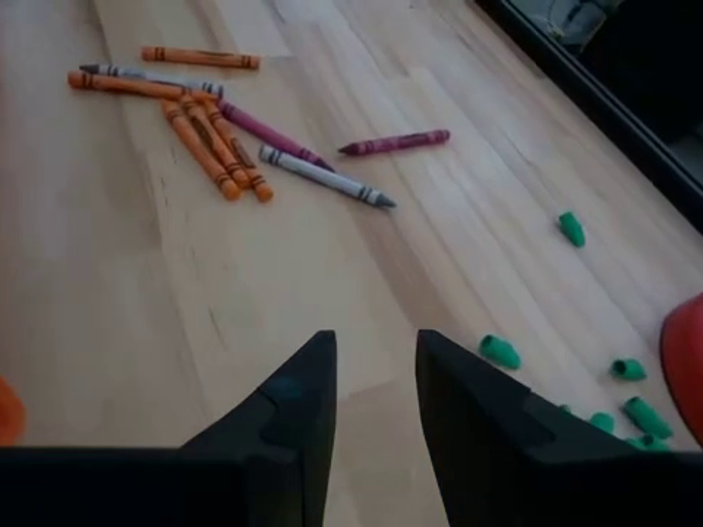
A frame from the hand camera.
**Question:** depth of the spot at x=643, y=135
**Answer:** around 41.2 cm

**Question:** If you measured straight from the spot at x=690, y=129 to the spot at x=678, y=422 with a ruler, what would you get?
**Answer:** around 241.4 cm

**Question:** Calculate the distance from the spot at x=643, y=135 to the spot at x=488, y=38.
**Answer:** around 17.8 cm

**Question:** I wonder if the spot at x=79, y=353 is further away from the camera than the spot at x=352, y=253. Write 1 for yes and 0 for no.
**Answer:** 0

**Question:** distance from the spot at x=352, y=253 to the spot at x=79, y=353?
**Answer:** around 14.6 cm

